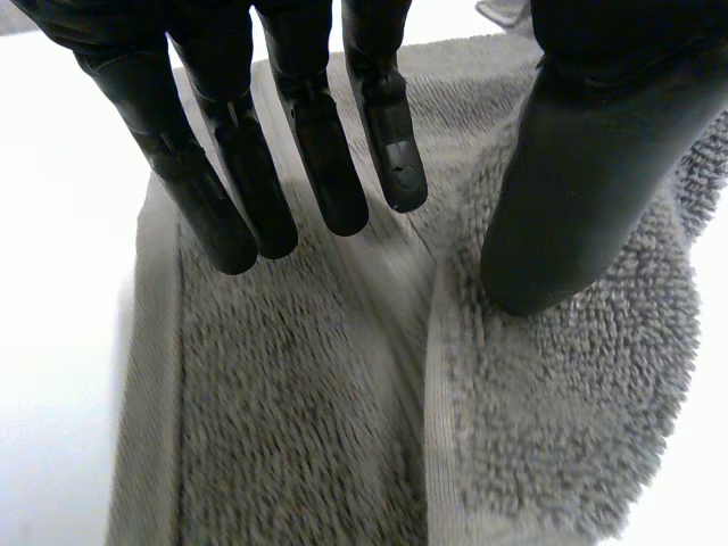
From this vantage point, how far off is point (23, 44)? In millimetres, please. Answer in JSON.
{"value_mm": 463}
